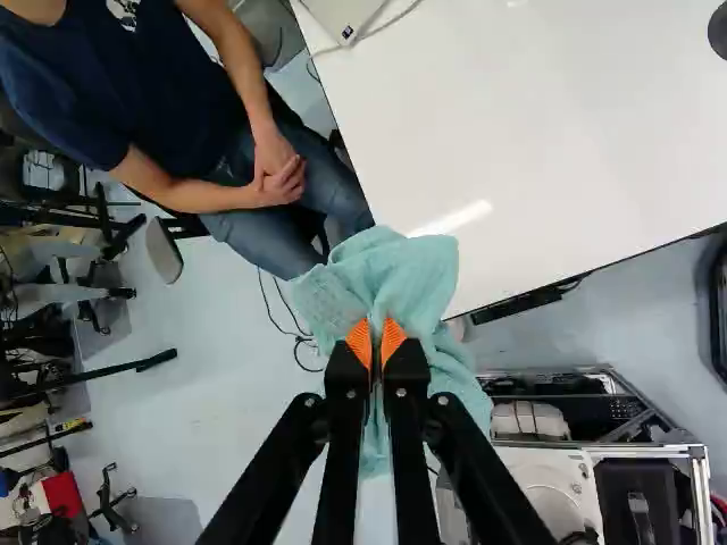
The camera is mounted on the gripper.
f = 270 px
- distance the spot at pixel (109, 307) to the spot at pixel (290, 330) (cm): 213.0
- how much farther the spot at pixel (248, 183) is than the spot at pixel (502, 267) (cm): 39.5
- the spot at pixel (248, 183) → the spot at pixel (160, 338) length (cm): 199.6
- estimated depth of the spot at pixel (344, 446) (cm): 10.3
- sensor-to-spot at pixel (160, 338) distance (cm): 210.5
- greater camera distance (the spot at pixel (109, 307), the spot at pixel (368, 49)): spot at pixel (109, 307)
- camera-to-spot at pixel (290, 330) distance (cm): 156.2
